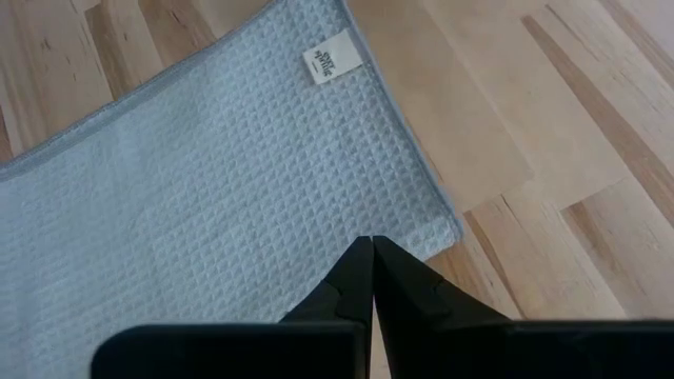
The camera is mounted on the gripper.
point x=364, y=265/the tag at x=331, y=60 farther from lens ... the tag at x=331, y=60
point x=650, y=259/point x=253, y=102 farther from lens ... point x=253, y=102
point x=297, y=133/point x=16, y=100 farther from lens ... point x=16, y=100
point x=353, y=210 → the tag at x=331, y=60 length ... 9.8 centimetres
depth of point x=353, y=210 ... 20.0 centimetres
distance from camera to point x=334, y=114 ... 21.3 centimetres
